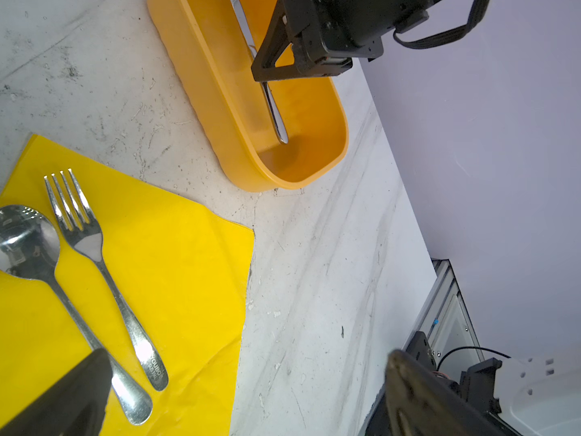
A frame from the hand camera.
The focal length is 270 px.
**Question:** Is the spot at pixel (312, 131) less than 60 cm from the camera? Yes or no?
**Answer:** Yes

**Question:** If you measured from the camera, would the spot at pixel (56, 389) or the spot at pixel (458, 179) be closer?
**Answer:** The spot at pixel (56, 389)

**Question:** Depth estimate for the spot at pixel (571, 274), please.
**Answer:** 56 cm

